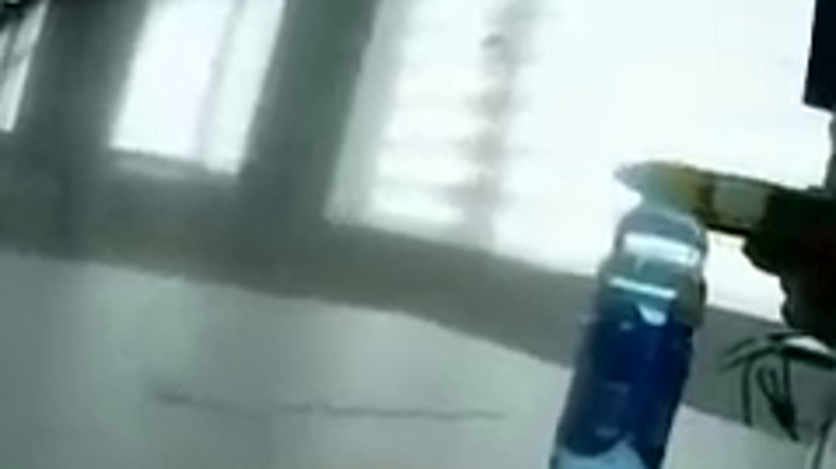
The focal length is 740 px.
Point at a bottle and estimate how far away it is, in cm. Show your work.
Location: (638, 348)
Opposite edges: (581, 340), (686, 368)
Apparent span = √((686 − 581)² + (368 − 340)²) = 109 px
Actual span ≈ 6.7 cm
Distance = focal length × actual span ÷ apparent span = 740 × 6.7 ÷ 109 = 45.5 cm
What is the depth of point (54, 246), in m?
0.99
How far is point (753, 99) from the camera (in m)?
1.43
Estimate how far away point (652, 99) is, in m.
1.62
